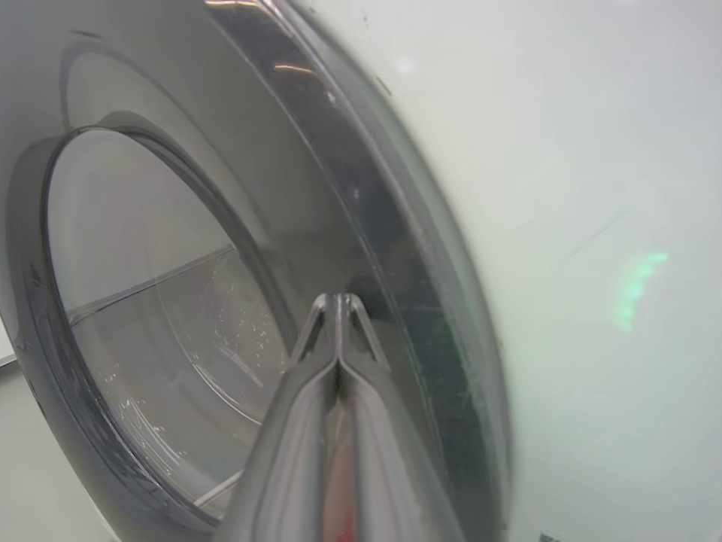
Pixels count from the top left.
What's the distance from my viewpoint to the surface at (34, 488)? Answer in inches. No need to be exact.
About 23 inches.

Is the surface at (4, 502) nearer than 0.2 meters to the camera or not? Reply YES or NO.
NO.

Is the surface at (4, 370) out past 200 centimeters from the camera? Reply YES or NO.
NO.

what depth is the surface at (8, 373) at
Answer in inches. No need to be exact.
About 33 inches.

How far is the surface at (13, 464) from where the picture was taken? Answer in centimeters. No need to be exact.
About 62 centimeters.

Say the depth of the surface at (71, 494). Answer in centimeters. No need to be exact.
About 58 centimeters.

